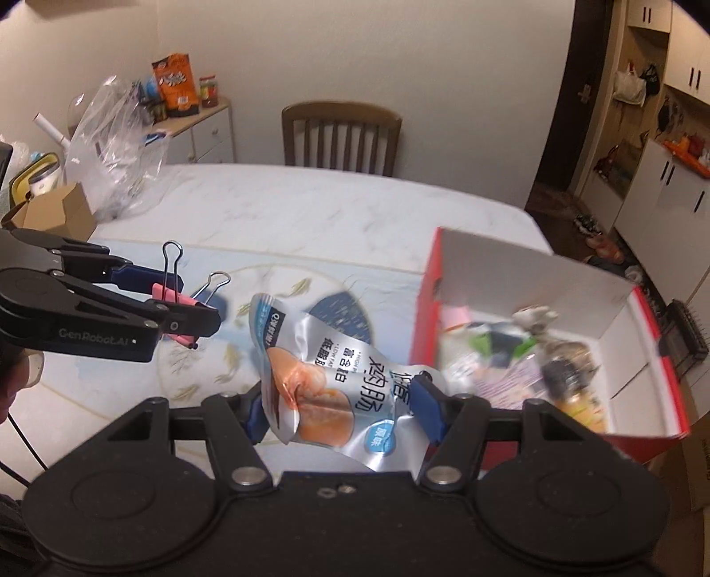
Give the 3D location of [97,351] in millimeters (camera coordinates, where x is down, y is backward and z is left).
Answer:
(20, -108, 104)

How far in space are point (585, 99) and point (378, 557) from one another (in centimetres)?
327.9

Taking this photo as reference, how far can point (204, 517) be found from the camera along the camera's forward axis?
0.04 m

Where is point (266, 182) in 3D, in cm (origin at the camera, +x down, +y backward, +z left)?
(-24.3, -61.8, 16.4)

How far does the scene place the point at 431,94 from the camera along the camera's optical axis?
1008 millimetres

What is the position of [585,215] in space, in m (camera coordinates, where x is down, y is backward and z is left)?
(-0.754, -2.211, -2.029)

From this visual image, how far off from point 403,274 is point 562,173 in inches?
118.13

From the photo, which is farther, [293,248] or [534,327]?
[293,248]

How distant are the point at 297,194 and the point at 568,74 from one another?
283.3 centimetres

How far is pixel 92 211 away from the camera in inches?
19.32

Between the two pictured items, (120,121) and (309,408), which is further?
(120,121)

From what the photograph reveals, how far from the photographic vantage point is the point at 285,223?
0.51 m

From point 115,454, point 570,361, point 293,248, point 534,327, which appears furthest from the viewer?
point 293,248

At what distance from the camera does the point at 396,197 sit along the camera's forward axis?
23.39 inches

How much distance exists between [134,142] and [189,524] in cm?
85.2

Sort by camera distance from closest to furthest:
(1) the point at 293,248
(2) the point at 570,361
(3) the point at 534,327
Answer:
(2) the point at 570,361 < (3) the point at 534,327 < (1) the point at 293,248

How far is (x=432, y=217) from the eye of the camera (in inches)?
21.83

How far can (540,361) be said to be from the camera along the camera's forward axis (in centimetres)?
28.0

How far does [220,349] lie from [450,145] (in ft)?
3.83

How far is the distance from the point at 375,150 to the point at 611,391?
3.726ft

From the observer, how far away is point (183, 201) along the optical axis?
565 mm

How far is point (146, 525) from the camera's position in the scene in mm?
37
